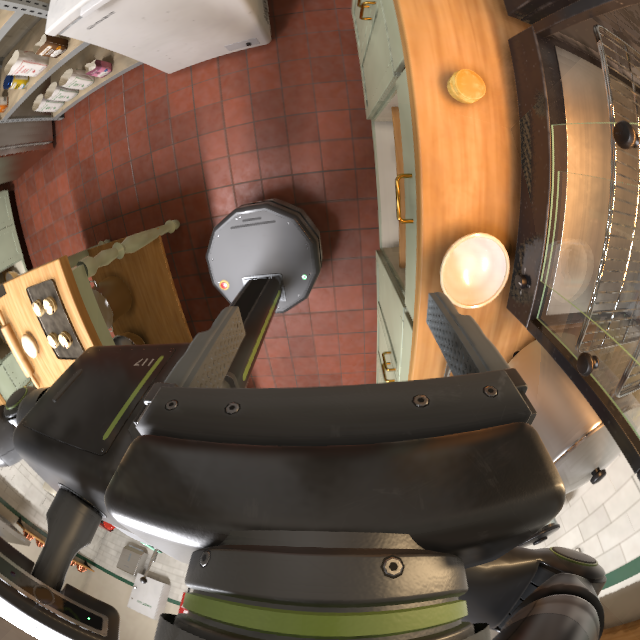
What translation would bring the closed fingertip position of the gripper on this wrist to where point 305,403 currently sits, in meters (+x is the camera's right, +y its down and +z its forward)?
(-0.012, 0.026, -0.091)

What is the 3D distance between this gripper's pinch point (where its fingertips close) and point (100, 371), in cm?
38.8

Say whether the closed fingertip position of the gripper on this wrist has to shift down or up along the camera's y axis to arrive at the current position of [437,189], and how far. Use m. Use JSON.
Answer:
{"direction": "up", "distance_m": 0.223}

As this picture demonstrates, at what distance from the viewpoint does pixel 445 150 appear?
390 mm

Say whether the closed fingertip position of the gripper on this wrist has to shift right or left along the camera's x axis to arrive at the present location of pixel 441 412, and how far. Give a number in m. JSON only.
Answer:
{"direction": "right", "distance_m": 0.022}

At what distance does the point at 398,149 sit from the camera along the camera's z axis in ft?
2.587

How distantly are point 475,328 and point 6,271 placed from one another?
319.2 cm

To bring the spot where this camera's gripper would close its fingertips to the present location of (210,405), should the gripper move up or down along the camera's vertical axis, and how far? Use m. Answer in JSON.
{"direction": "down", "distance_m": 0.028}

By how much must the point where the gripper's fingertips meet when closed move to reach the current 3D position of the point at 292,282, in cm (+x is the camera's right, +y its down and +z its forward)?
(-12.7, -15.9, 105.2)

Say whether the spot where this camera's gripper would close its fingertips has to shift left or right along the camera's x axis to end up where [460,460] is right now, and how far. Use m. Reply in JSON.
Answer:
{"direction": "right", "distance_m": 0.022}

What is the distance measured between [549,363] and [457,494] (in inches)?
25.48

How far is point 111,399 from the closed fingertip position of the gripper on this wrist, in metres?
0.311

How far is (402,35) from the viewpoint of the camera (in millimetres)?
295

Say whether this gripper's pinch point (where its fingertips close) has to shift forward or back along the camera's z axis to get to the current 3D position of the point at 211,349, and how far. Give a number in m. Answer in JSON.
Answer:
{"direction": "back", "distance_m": 0.039}

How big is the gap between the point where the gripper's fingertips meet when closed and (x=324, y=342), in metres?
1.517

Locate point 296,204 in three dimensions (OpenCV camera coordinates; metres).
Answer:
(-0.114, -0.560, 1.290)

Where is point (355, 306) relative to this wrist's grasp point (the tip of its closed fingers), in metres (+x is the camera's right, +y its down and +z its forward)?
(0.188, -0.071, 1.384)

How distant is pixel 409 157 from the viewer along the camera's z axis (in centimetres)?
50.7

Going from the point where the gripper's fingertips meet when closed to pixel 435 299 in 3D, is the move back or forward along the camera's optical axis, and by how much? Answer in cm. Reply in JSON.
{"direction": "back", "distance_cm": 1.9}

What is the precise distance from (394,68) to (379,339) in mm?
1223
